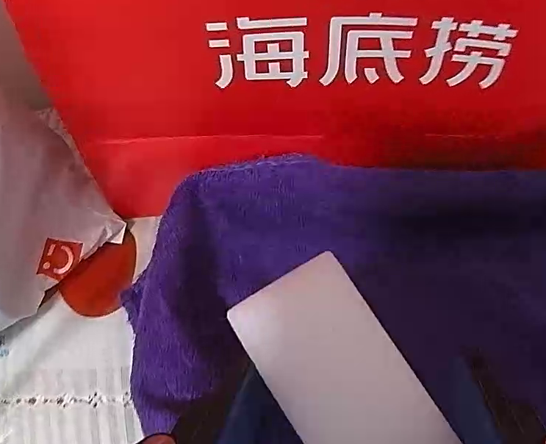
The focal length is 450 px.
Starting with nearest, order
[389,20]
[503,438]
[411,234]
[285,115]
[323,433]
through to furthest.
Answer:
[503,438] < [323,433] < [389,20] < [285,115] < [411,234]

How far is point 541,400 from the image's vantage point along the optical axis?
147mm

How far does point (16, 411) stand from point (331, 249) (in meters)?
0.156

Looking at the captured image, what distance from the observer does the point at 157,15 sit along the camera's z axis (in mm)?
120

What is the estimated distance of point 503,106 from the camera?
147 mm

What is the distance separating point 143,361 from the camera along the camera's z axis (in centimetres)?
13.8

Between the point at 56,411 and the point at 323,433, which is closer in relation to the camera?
the point at 323,433

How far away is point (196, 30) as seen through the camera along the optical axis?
4.93 inches

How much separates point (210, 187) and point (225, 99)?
3.7 centimetres

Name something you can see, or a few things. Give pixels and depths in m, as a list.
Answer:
- translucent slab [358, 417]: 0.090 m

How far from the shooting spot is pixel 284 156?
17.1 centimetres

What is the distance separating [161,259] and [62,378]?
7.5 cm

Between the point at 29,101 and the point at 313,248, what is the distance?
143mm

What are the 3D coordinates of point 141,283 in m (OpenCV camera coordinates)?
(-0.057, 0.025, 0.187)

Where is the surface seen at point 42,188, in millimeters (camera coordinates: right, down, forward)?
(-106, -16, 186)

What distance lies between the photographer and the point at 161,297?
149 millimetres

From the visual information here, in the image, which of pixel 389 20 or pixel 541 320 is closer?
pixel 389 20

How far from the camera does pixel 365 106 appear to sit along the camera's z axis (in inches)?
5.92
